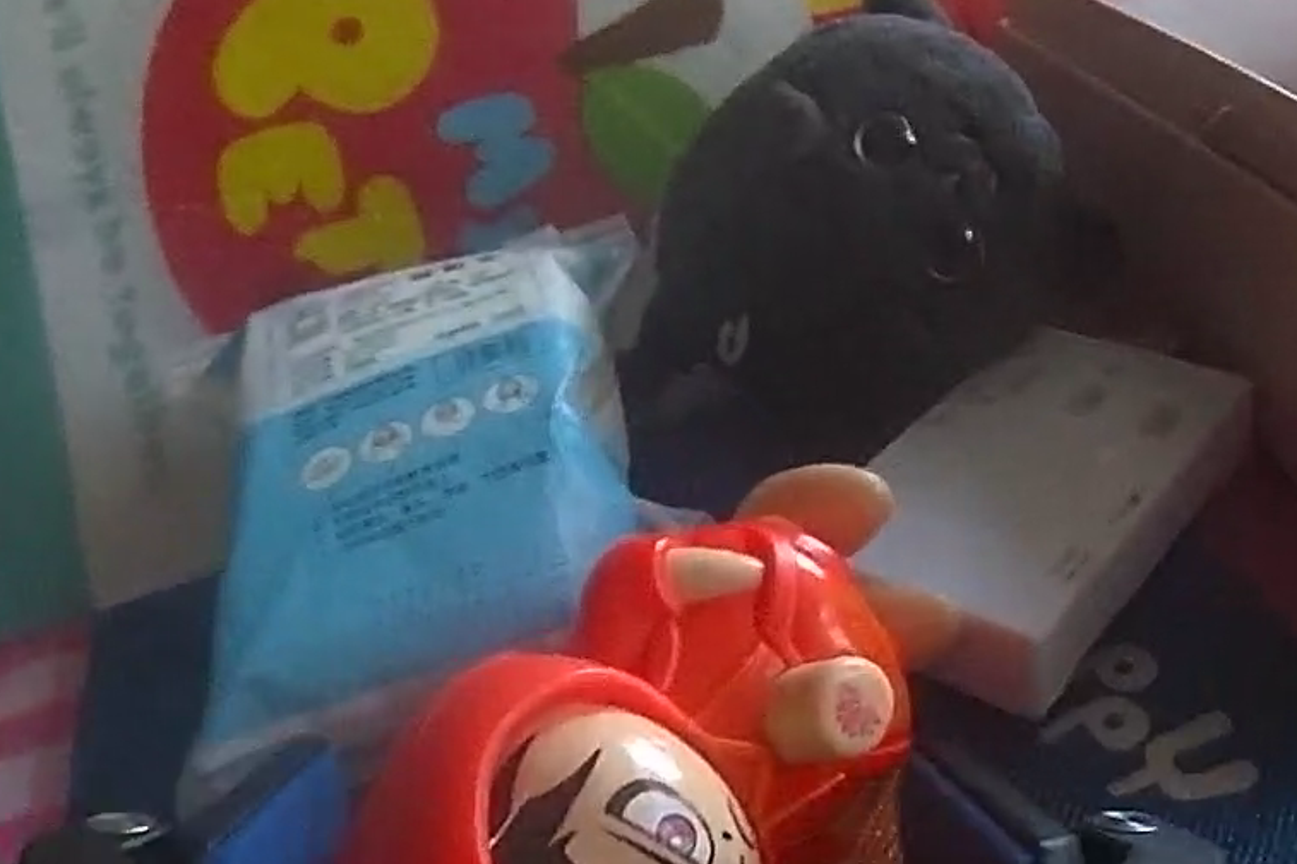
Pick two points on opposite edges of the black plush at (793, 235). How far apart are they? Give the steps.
True size ≈ 6.5 cm
Edges: (706, 117), (924, 414)
Size in the image = √((924 - 706)² + (414 - 117)²) = 368 px
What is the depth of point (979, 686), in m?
0.18
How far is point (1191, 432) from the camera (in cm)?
19.4
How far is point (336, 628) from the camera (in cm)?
18.1
